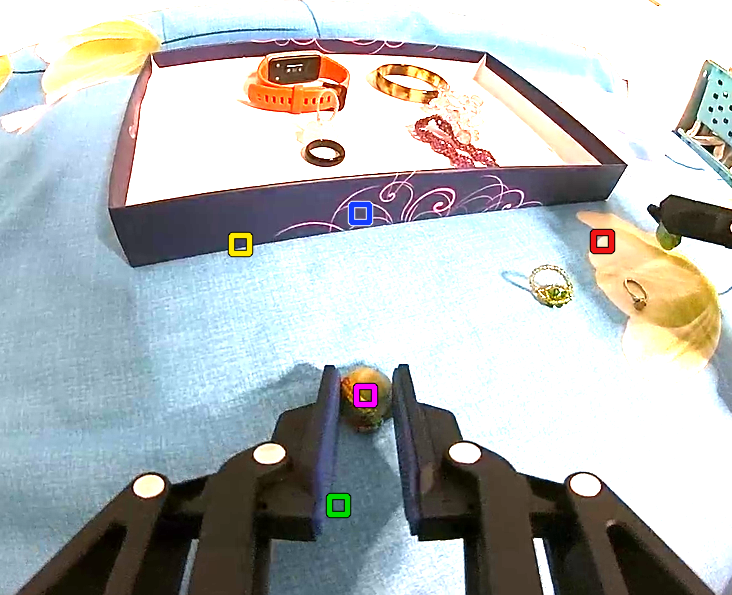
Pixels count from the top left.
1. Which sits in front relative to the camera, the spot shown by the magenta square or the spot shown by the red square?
spot shown by the magenta square
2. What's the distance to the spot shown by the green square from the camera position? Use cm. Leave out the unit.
10.7
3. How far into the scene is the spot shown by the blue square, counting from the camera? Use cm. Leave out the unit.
17.1
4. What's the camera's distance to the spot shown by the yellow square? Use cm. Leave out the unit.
15.9
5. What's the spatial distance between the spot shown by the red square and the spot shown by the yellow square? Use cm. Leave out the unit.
20.2
